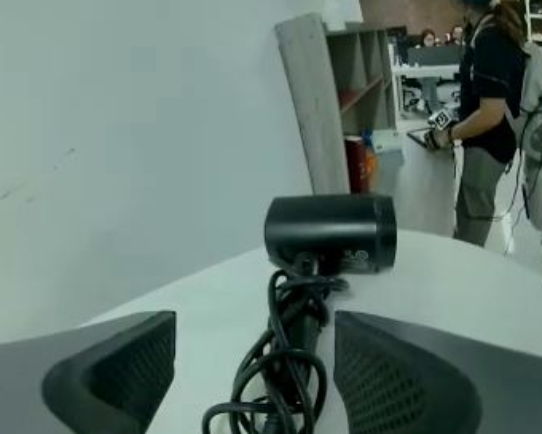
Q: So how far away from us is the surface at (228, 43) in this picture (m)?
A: 0.435
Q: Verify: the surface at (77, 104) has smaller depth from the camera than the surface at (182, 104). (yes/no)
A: Yes
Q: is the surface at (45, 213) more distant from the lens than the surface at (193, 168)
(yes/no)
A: No
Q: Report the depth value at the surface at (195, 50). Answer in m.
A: 0.381
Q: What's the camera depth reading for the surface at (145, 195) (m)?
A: 0.373
